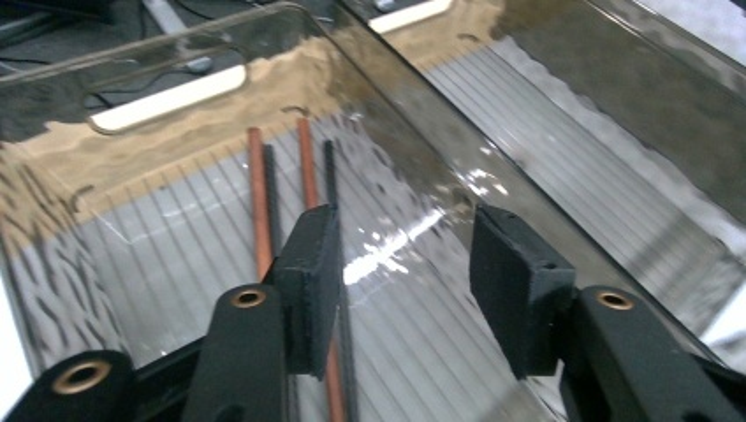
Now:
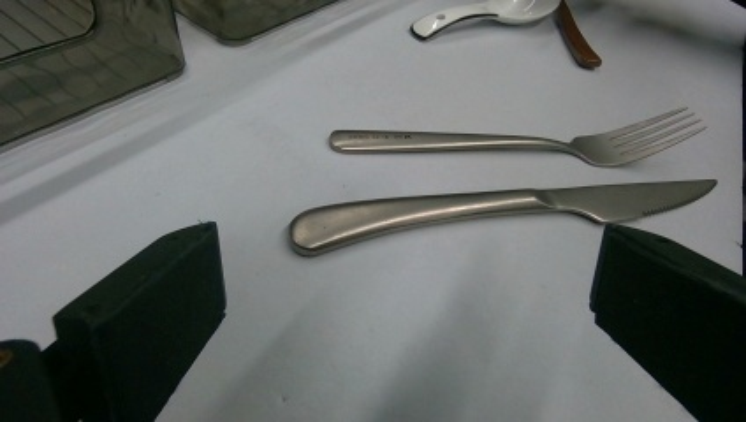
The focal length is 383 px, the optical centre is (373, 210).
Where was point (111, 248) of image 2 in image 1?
out of view
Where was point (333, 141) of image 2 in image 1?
out of view
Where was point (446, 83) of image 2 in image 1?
out of view
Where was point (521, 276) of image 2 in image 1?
out of view
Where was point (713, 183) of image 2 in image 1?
out of view
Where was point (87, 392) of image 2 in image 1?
on the gripper
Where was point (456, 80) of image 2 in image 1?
out of view
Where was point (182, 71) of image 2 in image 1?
out of view
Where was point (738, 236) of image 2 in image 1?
out of view
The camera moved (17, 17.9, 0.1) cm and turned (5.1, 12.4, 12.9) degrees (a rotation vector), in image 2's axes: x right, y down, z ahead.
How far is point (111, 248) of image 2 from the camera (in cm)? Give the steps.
Same point in image 1: out of view, so can't triangulate
Estimated depth: about 12.9 cm
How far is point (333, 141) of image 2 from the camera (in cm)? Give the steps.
Same point in image 1: out of view, so can't triangulate
Estimated depth: about 17.6 cm
